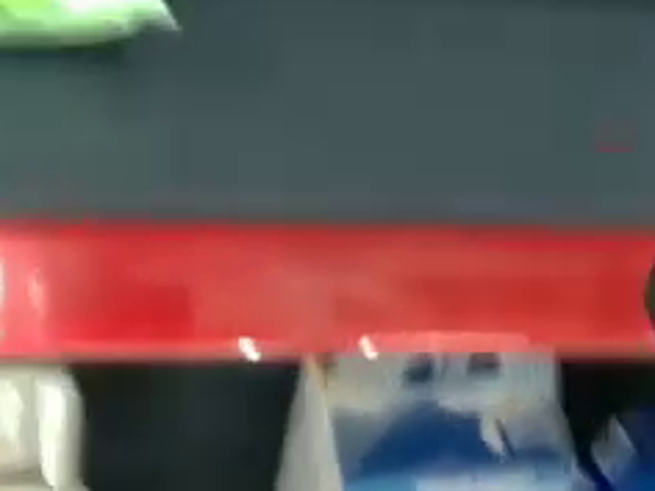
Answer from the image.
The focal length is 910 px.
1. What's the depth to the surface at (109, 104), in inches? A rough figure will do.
12 in
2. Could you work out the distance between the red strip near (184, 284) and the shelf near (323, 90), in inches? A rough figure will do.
4 in
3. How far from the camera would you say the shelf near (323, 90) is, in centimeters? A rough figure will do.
33 cm
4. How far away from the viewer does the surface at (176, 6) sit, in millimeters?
359 mm
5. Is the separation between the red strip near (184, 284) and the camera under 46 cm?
yep
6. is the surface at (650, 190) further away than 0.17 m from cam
yep
